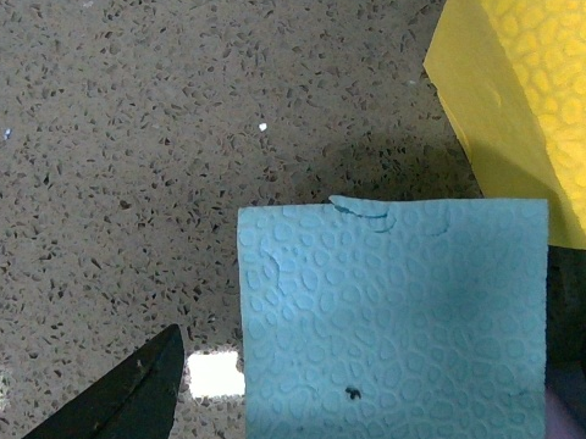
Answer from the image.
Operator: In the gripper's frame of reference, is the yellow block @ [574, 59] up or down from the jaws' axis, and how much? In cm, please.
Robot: 5.4 up
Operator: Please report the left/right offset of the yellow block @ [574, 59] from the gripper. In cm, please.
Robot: 3.3 right
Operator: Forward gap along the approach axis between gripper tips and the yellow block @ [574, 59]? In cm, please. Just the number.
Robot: 1.0
